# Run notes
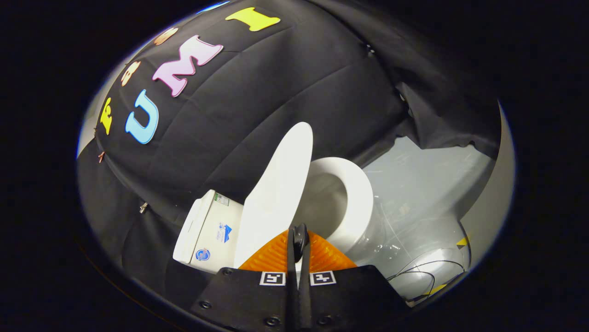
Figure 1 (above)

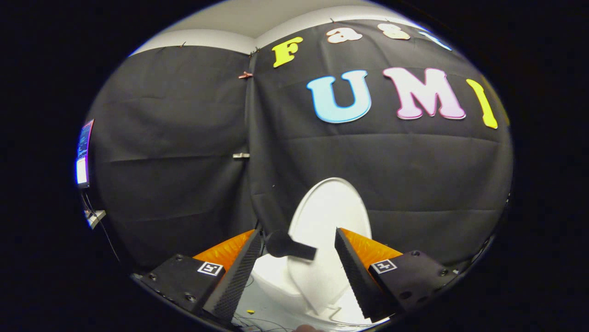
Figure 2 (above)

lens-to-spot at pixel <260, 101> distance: 1.015 meters
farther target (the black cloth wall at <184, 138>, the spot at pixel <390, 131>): the black cloth wall at <184, 138>
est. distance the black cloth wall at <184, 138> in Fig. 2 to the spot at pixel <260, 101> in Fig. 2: 0.632 meters
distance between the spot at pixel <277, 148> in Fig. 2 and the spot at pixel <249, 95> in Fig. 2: 0.577 meters
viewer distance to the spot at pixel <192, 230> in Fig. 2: 0.743 meters
